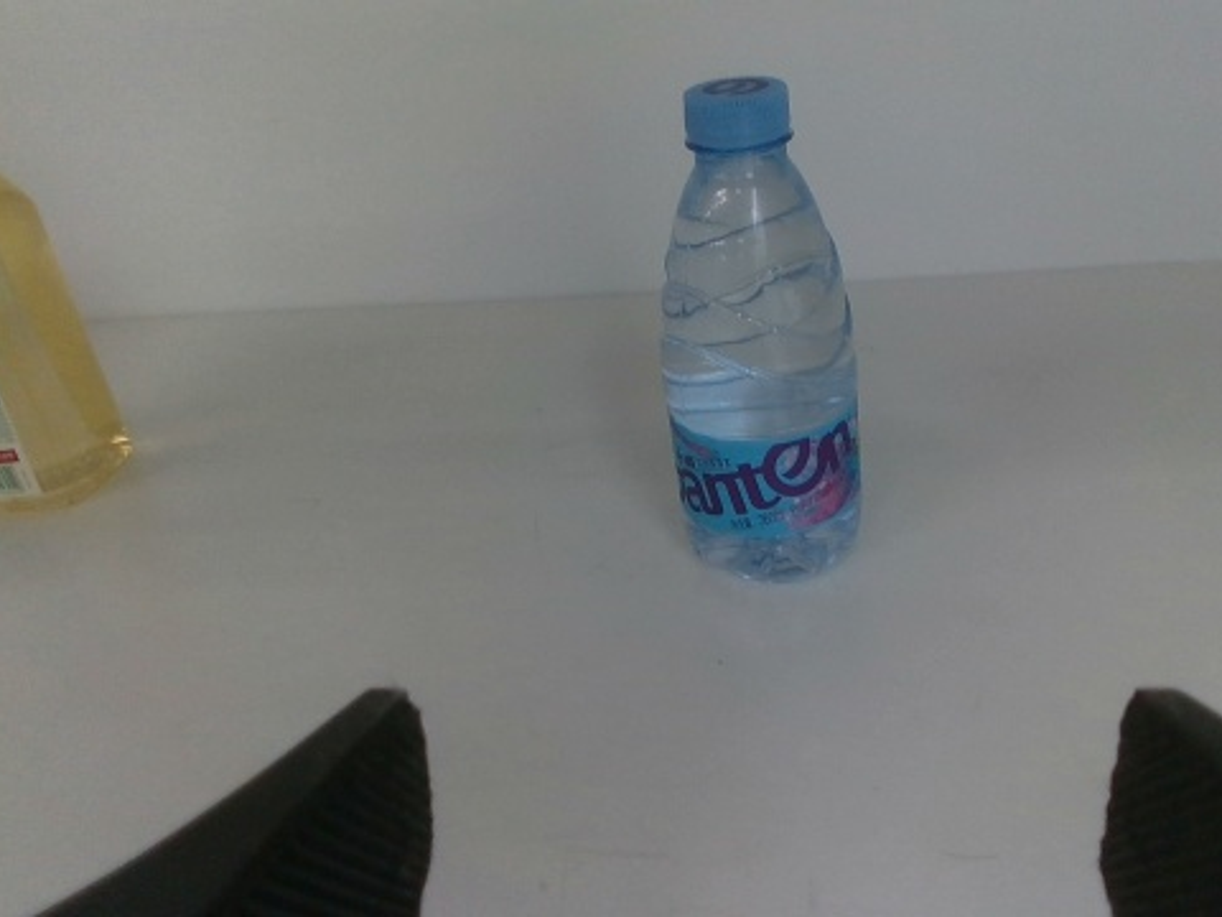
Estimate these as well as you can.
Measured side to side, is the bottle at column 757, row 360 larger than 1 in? yes
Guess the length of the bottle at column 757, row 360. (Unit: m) 0.167 m
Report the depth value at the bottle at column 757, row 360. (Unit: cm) 35.8 cm
